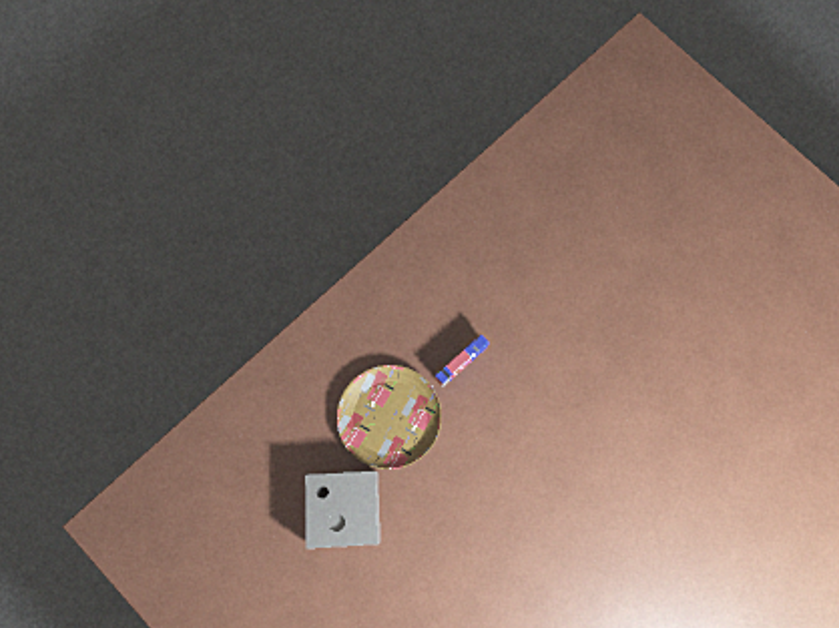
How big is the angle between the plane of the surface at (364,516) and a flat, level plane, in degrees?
0

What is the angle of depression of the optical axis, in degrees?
74

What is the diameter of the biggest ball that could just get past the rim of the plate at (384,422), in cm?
14

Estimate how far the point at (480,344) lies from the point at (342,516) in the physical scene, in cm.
30

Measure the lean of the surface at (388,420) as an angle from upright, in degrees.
90

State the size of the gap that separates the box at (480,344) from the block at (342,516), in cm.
15

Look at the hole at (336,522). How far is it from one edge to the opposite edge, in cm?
2

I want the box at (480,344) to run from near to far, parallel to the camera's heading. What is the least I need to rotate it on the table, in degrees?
51

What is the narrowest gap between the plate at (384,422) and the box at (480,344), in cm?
1

